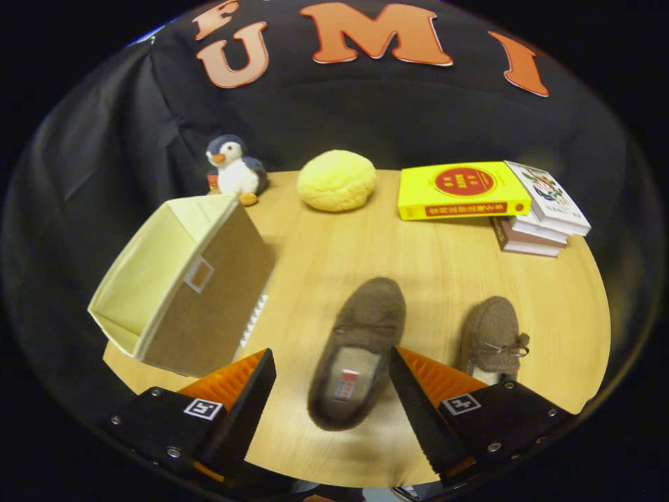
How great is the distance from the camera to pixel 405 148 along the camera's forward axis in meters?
0.572

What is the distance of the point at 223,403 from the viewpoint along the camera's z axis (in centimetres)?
6.9

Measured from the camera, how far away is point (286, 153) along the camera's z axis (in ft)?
2.370

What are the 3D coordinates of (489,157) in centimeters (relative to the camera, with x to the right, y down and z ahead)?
(43.7, -30.7, 48.7)

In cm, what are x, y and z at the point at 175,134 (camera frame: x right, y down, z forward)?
(-68.4, -59.6, 68.9)

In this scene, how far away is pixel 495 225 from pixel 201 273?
20.27 inches

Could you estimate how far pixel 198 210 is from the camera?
329mm

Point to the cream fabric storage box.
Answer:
(185, 279)

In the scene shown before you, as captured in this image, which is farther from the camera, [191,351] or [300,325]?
[300,325]

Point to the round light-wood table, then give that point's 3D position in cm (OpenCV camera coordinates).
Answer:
[380, 251], at (8.3, 0.0, 40.5)

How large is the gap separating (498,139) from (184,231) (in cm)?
81.0

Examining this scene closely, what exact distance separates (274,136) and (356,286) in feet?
2.135

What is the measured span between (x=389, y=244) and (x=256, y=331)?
0.291 m

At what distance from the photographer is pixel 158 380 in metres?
0.269

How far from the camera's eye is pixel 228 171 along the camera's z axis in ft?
1.673

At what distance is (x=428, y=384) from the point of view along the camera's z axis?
3.43 inches

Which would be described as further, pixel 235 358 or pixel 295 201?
pixel 295 201

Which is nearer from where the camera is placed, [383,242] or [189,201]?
[189,201]

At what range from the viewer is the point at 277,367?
0.934ft
